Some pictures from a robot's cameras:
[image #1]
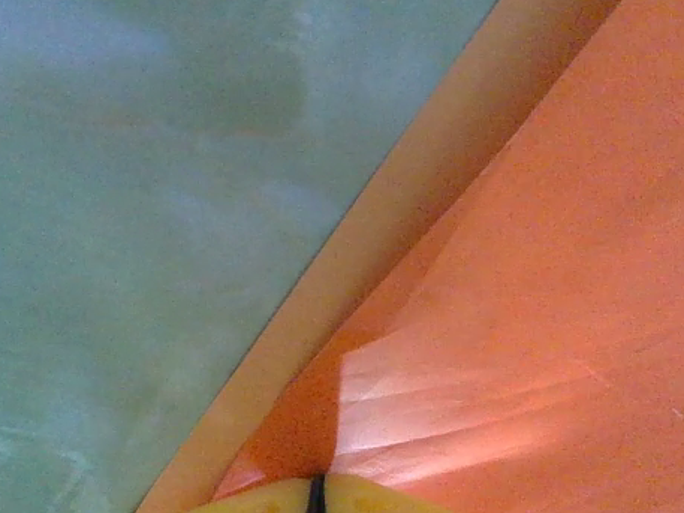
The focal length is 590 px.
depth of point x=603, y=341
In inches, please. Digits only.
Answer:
3.6
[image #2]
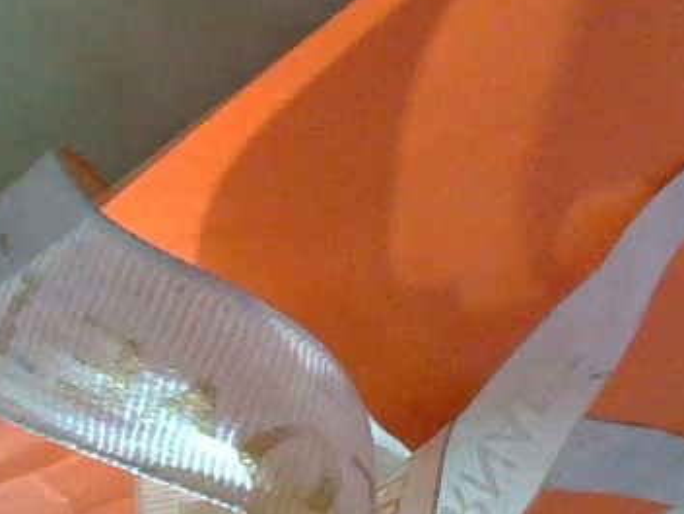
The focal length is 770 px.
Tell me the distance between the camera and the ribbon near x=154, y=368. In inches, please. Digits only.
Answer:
2.8
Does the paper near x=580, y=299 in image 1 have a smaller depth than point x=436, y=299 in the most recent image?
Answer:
yes
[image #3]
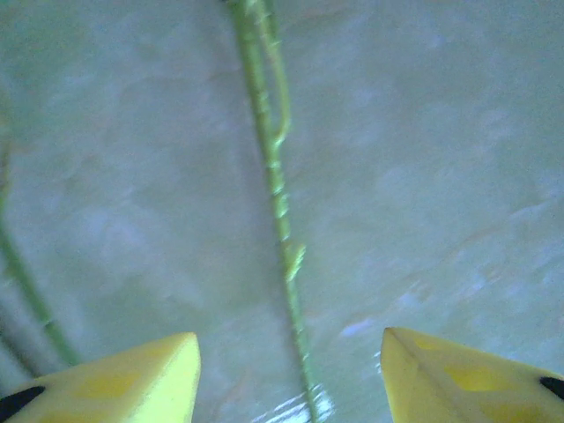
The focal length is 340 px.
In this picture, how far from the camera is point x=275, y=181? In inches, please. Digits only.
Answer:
5.4
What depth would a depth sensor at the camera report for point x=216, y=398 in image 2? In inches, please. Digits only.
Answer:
2.8
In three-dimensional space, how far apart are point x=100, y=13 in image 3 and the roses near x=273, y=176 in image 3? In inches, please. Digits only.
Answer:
3.5
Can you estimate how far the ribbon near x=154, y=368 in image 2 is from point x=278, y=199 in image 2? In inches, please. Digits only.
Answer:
2.1
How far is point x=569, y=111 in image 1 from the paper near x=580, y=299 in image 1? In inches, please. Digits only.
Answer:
1.1
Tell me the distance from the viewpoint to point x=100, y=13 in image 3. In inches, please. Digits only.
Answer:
5.0
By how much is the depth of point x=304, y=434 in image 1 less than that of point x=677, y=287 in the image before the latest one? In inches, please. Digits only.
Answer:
3.8
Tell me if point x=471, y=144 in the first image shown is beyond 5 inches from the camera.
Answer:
no
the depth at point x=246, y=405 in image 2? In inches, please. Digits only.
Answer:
2.8
